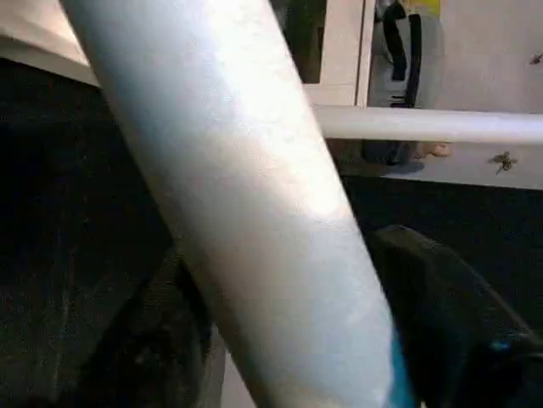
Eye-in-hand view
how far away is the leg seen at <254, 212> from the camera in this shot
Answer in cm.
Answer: It's about 6.4 cm away.
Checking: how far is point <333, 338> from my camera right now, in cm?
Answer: The depth is 6.8 cm.
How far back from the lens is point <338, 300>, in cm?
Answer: Roughly 6.8 cm.
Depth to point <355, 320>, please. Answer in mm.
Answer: Depth: 69 mm.
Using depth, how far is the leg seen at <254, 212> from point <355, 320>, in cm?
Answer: Estimated: 3.1 cm.
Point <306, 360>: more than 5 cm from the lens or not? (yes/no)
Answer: yes
